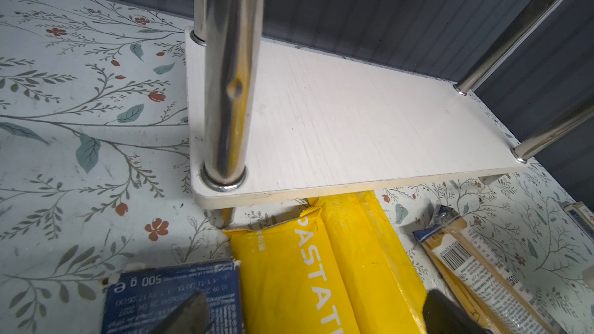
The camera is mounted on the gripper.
Prompt: Would the tool's pointing direction hit within 4 cm of the yellow bag near (290, 286)? Write 1 for yes and 0 for no.
Response: 0

Prompt: How far does the arm still need to advance before the fingertips are even with the yellow bag near (290, 286) in cm? Leave out the unit.
Response: 4.9

